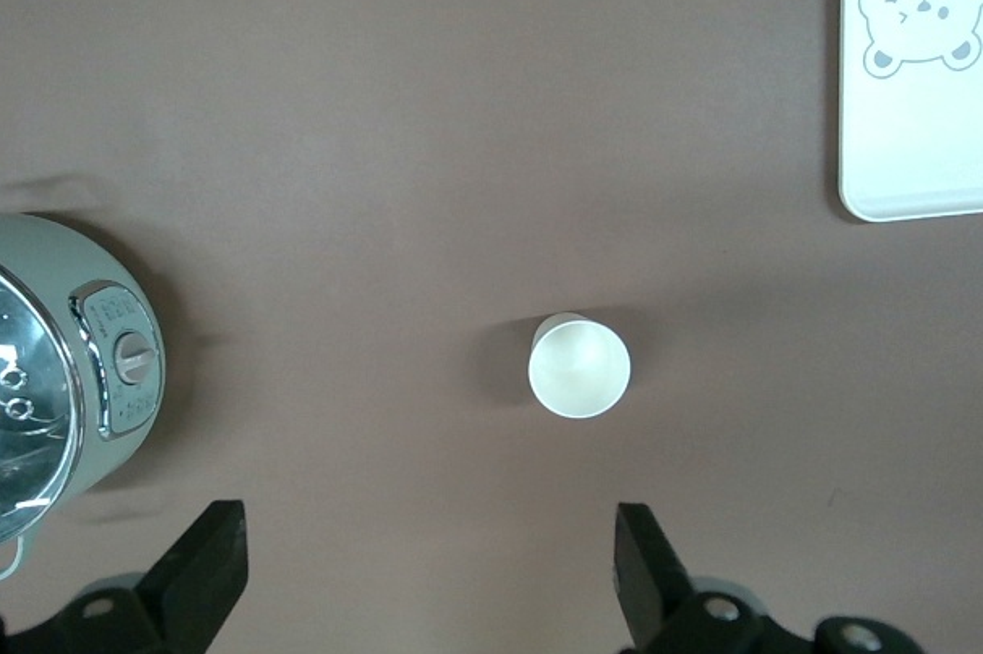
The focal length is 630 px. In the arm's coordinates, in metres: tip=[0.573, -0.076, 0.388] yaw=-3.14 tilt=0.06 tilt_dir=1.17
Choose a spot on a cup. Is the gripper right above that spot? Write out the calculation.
Cup: pixel (578, 356)
Going straight down, the gripper lands at: (469, 305)
Offset right in the image ≈ 0.090 m
Offset up in the image ≈ -0.037 m
Image right, in the arm's axes = (cos(yaw), sin(yaw)) = (cos(-3.14), sin(-3.14)) = (-1.000, -0.002)
Image up, in the arm's axes = (-sin(yaw), cos(yaw)) = (0.002, -1.000)
Move = offset right × image right + offset up × image up = 0.090 × (-1.000, -0.002) + (-0.037) × (0.002, -1.000) = (-0.090, 0.037) m
Goal = tip + move = (0.573, -0.076) + (-0.090, 0.037) = (0.483, -0.039) m
Length of the move = √((-0.090)² + 0.037²) = 0.097 m
Lined up (within 0.02 m)? 0.097 ≥ 0.02, so no
